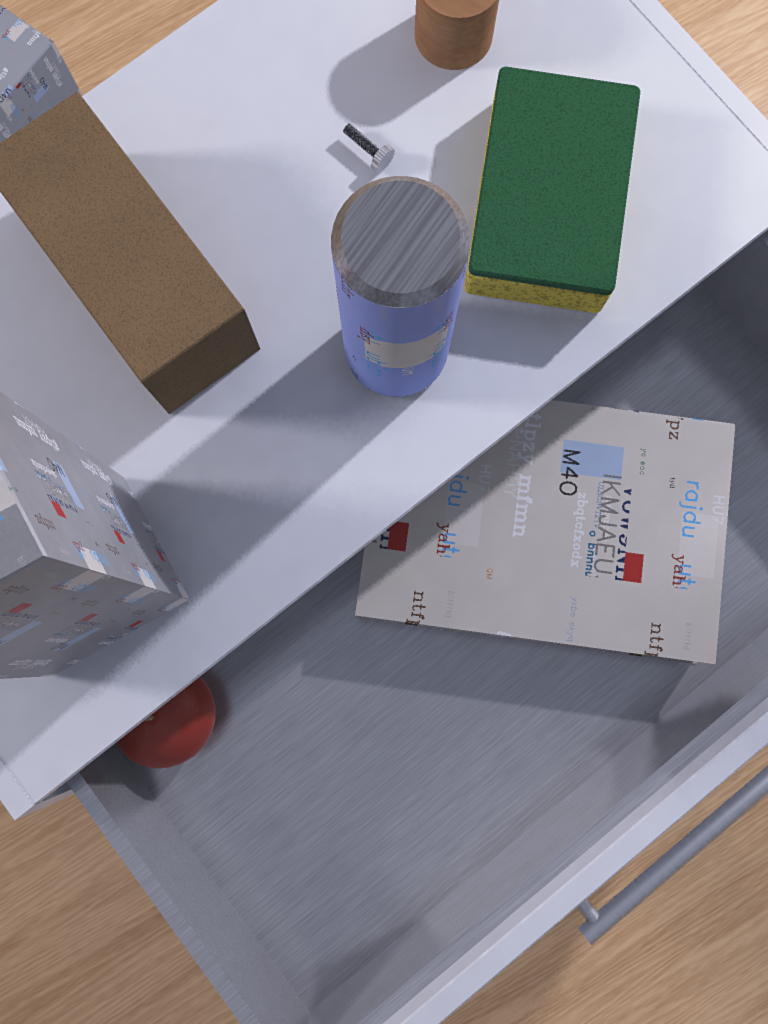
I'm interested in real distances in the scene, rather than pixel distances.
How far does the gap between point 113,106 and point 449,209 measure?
249 millimetres

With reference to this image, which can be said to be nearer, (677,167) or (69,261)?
(69,261)

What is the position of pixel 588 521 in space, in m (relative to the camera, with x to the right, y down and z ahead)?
(0.120, 0.006, 0.564)

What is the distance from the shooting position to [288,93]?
20.31 inches

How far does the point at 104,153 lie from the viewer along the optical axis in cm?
44.8

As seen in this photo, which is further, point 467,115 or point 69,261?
point 467,115

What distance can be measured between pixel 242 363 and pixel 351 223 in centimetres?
14.8

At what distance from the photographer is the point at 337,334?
1.626 feet

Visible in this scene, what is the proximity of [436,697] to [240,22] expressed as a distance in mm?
399

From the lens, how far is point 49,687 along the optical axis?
46.9 centimetres

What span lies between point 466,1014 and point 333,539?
1.700 feet

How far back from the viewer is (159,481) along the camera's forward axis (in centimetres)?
48.4

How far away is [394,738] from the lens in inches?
22.81

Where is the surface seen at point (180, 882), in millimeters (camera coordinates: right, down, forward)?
(-109, 198, 514)

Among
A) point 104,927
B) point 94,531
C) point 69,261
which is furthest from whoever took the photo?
point 104,927

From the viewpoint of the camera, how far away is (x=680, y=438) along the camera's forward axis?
0.571 metres

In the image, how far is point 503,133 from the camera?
47.9 centimetres
